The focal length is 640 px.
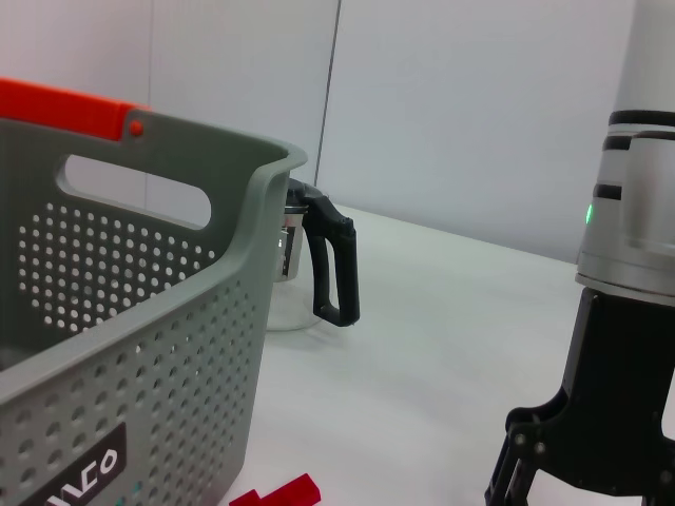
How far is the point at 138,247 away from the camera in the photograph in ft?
1.318

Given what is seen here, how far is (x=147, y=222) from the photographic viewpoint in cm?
39.6

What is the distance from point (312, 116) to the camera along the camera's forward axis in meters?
0.907

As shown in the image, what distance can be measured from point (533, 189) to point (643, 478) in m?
0.608

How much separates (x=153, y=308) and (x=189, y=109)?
47.0 cm

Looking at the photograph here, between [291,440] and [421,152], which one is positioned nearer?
[291,440]

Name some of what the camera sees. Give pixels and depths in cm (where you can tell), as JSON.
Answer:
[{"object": "bin", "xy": [127, 347], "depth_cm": 22.0}, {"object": "glass teacup", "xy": [302, 269]}]

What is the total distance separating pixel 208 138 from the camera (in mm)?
362

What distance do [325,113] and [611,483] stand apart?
71.1 cm

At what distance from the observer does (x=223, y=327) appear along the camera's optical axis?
289 millimetres

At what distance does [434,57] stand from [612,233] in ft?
2.025

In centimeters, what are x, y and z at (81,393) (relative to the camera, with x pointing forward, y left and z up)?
(20.5, 7.9, -4.3)

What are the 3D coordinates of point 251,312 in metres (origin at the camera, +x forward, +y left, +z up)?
(0.321, 0.039, -0.028)

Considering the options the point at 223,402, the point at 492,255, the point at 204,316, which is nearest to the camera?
the point at 204,316

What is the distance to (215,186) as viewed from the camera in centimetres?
36.8

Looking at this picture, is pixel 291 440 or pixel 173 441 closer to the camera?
pixel 173 441

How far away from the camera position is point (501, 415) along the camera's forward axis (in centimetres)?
48.6

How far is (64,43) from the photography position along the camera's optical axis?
0.496 m
